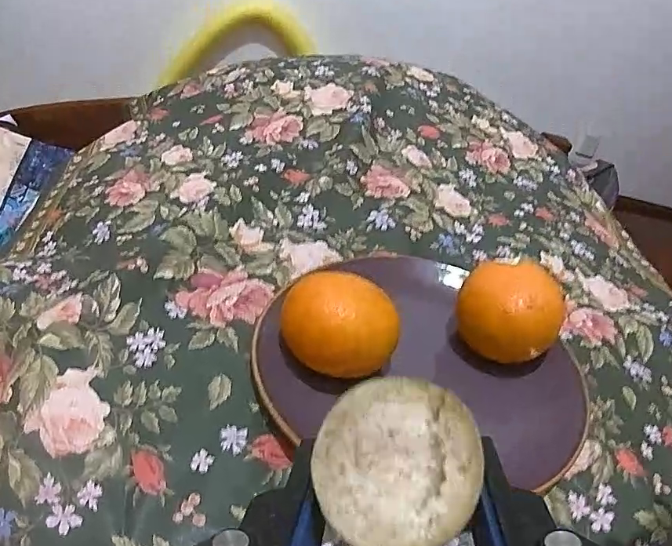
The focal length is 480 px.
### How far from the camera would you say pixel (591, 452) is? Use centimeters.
Close to 23.5 centimeters.

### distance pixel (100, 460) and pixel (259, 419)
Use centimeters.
Straight line: 8.1 centimeters.

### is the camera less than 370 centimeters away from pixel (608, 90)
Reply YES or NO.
YES

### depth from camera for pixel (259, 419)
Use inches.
I'd estimate 9.0 inches.

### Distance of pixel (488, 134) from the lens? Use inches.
Roughly 22.8 inches.

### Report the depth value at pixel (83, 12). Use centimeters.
Around 112.3 centimeters.

